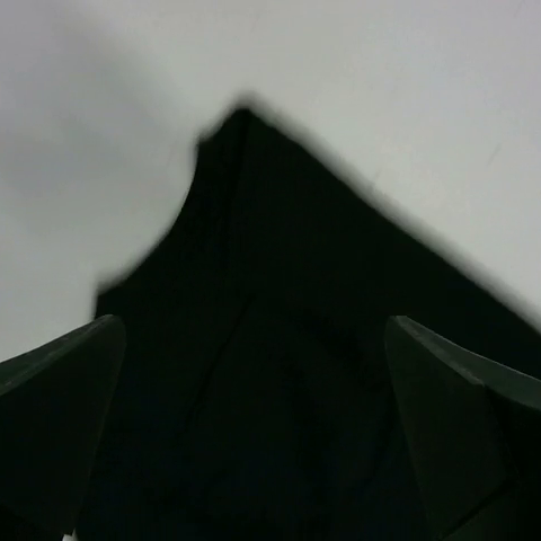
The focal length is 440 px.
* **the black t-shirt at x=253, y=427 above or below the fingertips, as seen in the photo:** below
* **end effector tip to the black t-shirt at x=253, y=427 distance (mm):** 207
